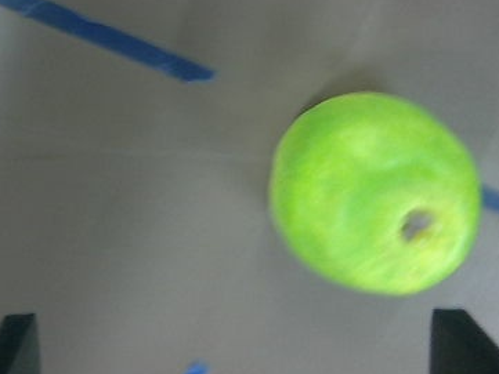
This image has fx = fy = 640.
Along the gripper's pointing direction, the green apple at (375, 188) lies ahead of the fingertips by 85 millimetres.
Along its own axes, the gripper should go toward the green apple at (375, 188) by 61 millimetres right and 13 millimetres up.
